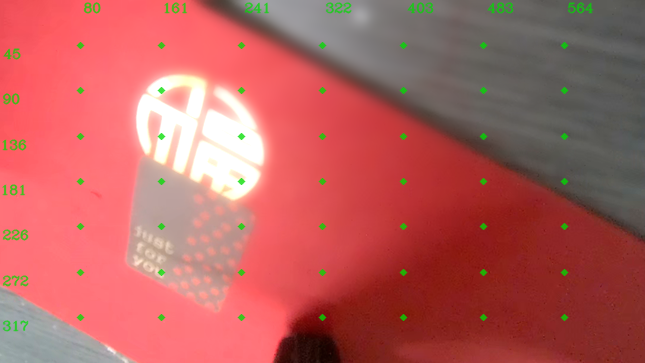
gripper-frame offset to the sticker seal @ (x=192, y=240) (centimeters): 2.8 left / 3.0 up / 0.4 forward
